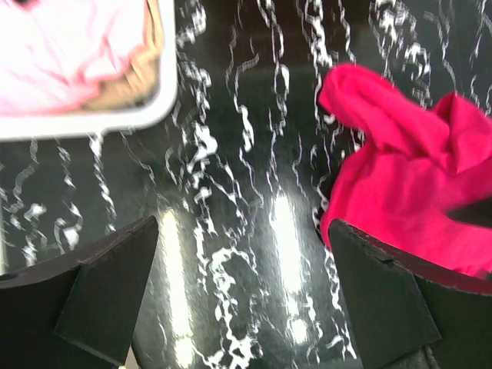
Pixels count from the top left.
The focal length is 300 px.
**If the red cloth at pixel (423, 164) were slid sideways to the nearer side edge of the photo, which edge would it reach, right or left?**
Right.

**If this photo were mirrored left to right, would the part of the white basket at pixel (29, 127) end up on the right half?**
Yes.

